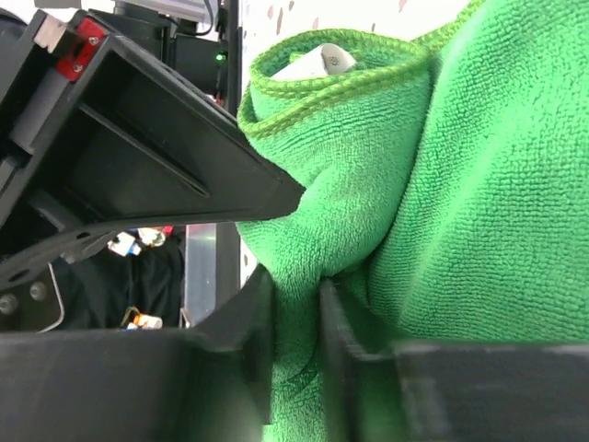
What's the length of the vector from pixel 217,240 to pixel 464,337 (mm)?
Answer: 413 millimetres.
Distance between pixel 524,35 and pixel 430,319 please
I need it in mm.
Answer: 74 millimetres.
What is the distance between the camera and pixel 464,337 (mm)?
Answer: 96 millimetres.
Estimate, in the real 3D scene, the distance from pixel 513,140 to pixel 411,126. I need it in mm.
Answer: 27 millimetres.
